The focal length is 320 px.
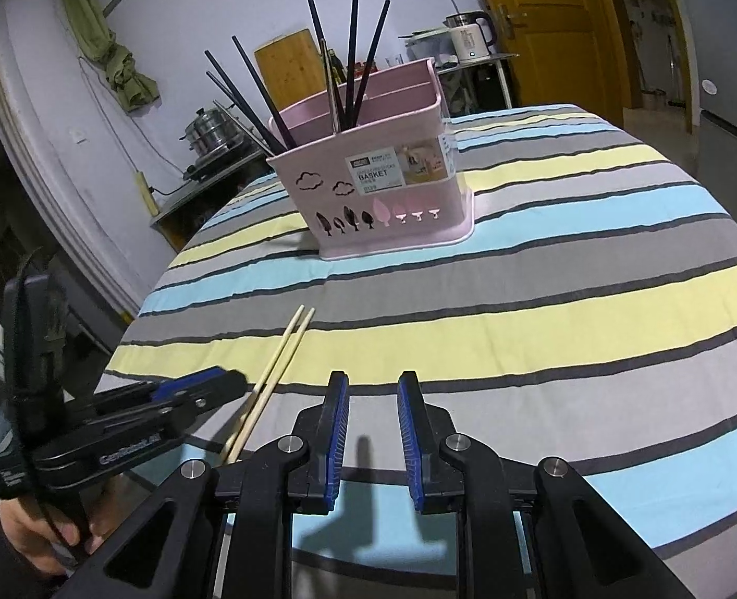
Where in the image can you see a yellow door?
[545, 30]

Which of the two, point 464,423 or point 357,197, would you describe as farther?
point 357,197

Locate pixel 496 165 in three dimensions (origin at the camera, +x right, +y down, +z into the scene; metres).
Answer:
(0.140, -0.147, 0.311)

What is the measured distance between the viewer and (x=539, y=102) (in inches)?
48.54

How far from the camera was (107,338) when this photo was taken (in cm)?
158.0

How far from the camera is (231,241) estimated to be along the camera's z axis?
0.435 metres

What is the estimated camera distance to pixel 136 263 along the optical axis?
112.6 centimetres

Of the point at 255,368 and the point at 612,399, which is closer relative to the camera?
the point at 612,399

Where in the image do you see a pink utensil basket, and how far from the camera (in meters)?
(378, 186), 0.233 meters

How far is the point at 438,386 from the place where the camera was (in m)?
0.168

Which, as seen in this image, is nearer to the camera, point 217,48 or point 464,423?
point 464,423

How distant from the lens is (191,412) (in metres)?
0.148

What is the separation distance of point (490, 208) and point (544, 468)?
0.790 ft

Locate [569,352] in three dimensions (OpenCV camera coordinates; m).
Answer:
(0.108, 0.028, 0.147)

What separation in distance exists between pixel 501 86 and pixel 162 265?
177.7cm

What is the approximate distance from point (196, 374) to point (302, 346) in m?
0.083

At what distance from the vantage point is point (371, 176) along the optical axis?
22.8 cm

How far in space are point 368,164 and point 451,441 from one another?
19.8cm

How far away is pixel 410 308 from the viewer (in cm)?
21.7
